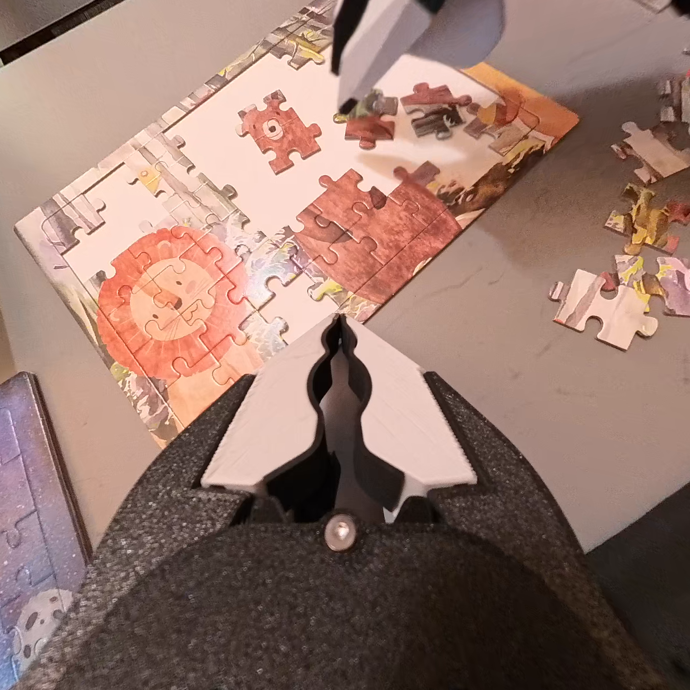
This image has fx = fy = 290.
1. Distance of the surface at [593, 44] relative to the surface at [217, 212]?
26.5 cm
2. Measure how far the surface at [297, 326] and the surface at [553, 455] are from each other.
13.8 cm
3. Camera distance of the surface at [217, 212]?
18.4 cm
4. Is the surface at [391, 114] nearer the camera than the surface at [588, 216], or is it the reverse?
the surface at [588, 216]
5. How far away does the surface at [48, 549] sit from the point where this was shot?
13.9 cm
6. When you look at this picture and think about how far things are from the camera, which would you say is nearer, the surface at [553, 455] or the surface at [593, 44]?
the surface at [553, 455]
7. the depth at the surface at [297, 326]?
16.0 cm
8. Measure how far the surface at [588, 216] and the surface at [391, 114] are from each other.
13.4 cm
